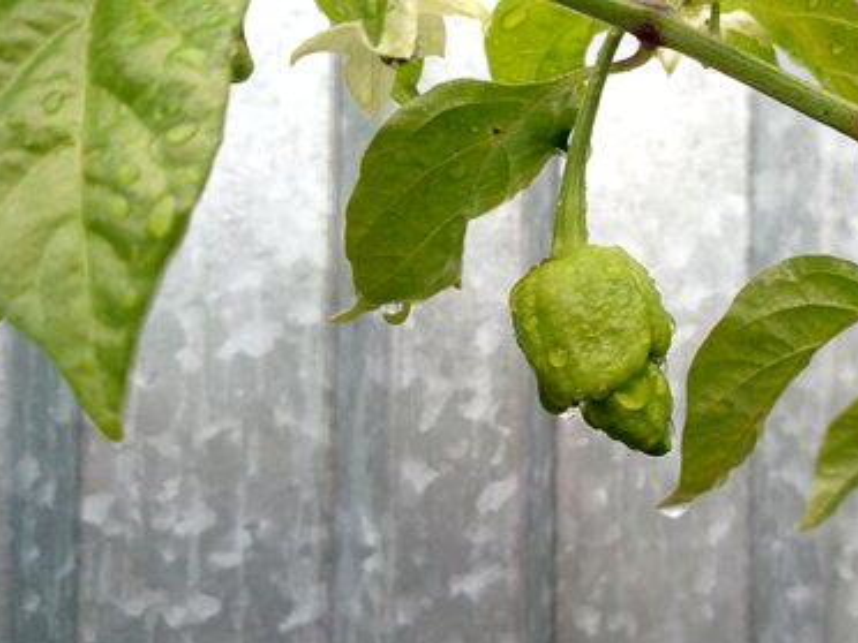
Operator: What's the physical length of the pepper stem near (580, 157)?
[a] 3.7 cm
[b] 6.8 cm
Robot: [a]
Operator: Longest side of the green hot pepper — how long?
[a] 0.8 cm
[b] 1.3 cm
[c] 2.1 cm
[d] 3.3 cm
Robot: [d]
Operator: Does the green hot pepper have a width larger than 4 cm?
[a] Yes
[b] No
Robot: [b]
Operator: I need to know which is nearer the camera, the green leaf near (762, 358) or the green hot pepper.
[a] the green leaf
[b] the green hot pepper
Robot: [b]
